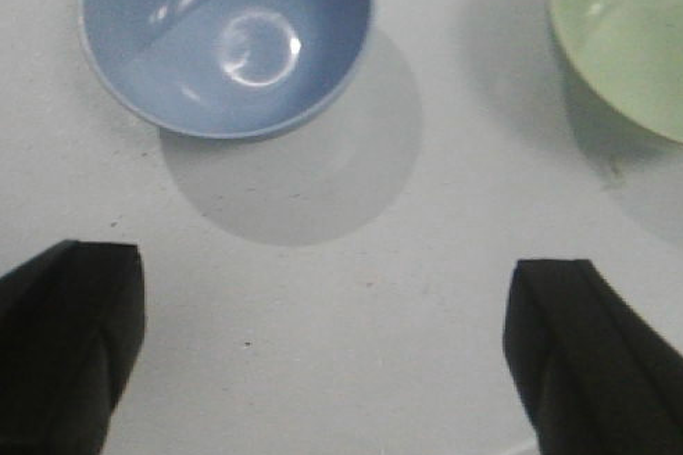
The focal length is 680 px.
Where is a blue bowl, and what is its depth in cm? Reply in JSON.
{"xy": [226, 4], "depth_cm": 36.7}
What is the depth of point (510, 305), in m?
0.107
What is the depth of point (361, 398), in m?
0.307
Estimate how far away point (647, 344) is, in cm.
8.5
